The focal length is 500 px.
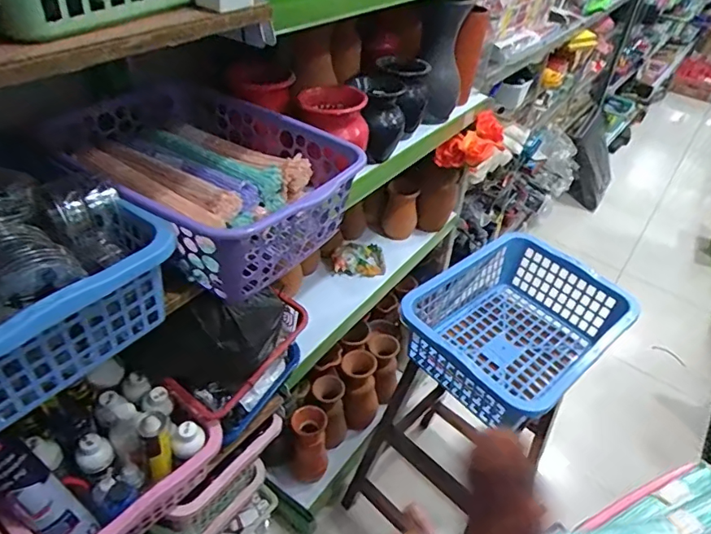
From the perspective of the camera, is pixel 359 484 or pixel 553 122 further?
pixel 553 122

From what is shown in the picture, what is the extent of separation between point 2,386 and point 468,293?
2.907ft

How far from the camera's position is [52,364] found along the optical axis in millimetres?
534

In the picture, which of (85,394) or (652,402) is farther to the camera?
(652,402)

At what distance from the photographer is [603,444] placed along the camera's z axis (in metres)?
2.14

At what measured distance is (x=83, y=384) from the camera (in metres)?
0.84

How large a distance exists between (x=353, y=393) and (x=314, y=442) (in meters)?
0.18

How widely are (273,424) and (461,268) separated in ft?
1.78

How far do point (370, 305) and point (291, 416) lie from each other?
368mm

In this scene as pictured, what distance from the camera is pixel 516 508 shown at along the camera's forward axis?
0.40 metres

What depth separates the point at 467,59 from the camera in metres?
1.27

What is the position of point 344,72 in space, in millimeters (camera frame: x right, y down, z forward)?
(-23, -416, 1062)

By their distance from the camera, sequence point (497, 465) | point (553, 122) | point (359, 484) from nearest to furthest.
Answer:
point (497, 465) → point (359, 484) → point (553, 122)

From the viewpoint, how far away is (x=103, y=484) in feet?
2.71

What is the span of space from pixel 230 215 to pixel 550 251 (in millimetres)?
736

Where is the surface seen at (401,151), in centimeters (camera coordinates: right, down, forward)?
(10.4, -26.1, 112.2)

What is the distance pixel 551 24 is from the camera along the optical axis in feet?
5.98

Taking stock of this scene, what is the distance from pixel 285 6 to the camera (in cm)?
61.8

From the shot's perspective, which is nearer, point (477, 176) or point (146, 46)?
point (146, 46)

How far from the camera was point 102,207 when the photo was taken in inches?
23.25

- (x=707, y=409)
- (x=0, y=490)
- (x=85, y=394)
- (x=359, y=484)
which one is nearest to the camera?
(x=0, y=490)

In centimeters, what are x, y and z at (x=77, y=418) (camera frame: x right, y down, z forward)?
(-47.7, 26.1, 85.5)

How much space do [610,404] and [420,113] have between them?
169.0 cm
